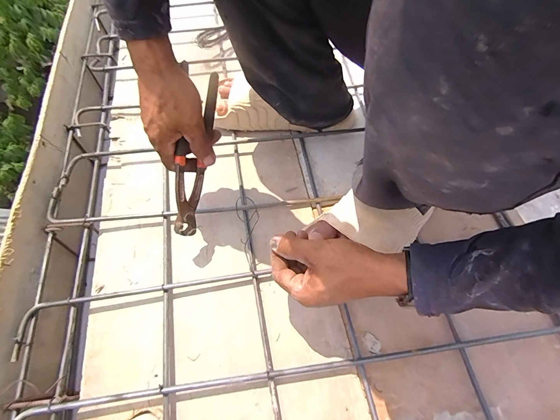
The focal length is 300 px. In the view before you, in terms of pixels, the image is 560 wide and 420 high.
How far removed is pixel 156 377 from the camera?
1.249 feet

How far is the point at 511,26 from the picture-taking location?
7.9cm

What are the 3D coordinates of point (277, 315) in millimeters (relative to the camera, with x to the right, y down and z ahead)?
(-4, 148, 418)

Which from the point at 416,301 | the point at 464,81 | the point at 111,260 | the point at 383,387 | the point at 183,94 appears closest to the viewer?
the point at 464,81

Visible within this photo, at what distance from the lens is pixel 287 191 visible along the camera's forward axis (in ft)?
1.693

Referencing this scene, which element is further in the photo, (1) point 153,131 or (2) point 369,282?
(1) point 153,131

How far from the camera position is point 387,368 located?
15.18 inches

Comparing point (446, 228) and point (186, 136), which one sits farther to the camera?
point (446, 228)

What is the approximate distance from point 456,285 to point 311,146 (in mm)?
378

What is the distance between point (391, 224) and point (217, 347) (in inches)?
11.39

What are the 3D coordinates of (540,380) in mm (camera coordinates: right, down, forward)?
(329, 216, 378)

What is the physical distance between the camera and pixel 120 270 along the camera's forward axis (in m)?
0.448

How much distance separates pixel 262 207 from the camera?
495 millimetres

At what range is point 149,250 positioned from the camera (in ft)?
1.514

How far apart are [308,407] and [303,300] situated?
0.147 m

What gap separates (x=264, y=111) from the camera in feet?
1.807

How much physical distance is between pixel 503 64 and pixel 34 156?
23.06 inches

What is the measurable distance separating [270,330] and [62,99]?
0.576 meters

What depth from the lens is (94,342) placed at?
1.320 ft

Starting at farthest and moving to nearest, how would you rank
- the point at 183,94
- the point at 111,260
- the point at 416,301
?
the point at 111,260 → the point at 183,94 → the point at 416,301

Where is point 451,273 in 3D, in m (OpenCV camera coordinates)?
(0.153, 0.056, 0.266)

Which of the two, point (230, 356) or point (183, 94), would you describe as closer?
point (183, 94)

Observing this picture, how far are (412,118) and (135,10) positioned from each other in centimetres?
29.5
